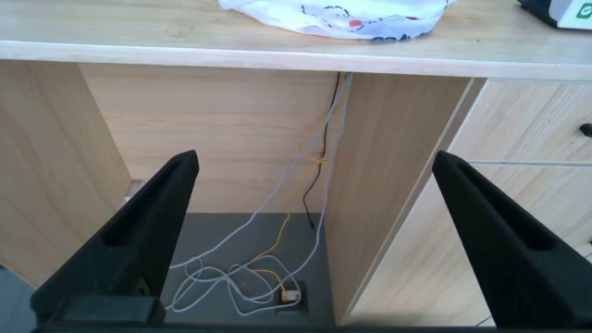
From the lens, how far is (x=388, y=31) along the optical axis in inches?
12.77

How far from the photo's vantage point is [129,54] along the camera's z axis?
0.287 metres

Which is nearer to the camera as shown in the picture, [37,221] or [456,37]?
[456,37]

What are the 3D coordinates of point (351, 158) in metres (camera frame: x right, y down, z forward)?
(0.152, -0.034, 0.823)

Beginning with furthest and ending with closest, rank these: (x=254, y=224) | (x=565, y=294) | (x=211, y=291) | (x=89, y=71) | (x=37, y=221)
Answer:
(x=254, y=224) → (x=211, y=291) → (x=89, y=71) → (x=37, y=221) → (x=565, y=294)

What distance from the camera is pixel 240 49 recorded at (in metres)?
0.294

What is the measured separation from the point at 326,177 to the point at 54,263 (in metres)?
0.804

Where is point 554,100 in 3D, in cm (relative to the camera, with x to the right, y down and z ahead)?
(29.8, -8.2, 35.1)

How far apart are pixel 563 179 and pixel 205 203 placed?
1.064 metres

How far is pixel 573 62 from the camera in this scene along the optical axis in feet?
1.072

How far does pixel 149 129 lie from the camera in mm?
945

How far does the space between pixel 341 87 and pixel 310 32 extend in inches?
20.75

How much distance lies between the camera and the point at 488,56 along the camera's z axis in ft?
1.061

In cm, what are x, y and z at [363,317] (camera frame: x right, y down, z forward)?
(19.1, 41.1, 86.3)

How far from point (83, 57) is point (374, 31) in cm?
28.5

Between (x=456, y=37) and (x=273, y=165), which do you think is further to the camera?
(x=273, y=165)

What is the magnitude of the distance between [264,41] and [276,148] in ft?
2.313

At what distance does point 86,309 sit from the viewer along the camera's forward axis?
2.56 inches

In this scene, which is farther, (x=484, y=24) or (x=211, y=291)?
(x=211, y=291)

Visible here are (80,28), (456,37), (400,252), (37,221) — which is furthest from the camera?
(37,221)

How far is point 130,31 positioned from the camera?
309mm

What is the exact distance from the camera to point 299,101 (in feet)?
2.911

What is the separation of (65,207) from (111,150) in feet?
0.846
